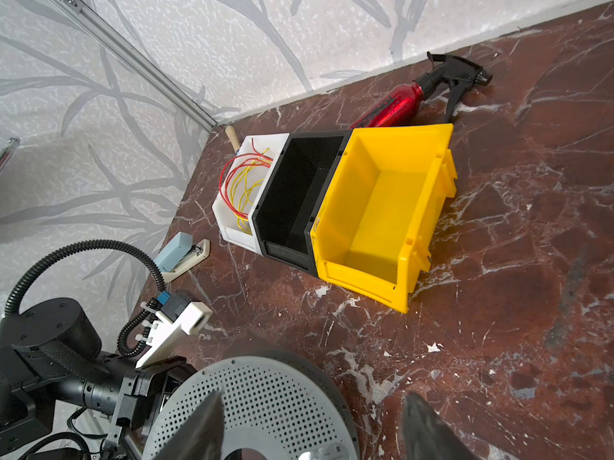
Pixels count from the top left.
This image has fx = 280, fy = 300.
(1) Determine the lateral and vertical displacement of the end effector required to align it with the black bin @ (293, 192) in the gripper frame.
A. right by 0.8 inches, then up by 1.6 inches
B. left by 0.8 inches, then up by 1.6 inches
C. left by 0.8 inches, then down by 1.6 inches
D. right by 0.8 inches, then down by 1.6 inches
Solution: C.
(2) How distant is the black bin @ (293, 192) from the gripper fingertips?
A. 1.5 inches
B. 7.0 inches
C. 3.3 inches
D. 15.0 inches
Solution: D.
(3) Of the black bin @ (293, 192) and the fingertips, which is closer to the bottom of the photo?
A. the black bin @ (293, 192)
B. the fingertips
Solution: B.
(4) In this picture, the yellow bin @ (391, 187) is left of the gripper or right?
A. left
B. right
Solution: B.
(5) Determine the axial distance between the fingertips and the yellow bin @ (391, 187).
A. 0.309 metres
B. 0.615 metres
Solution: A.
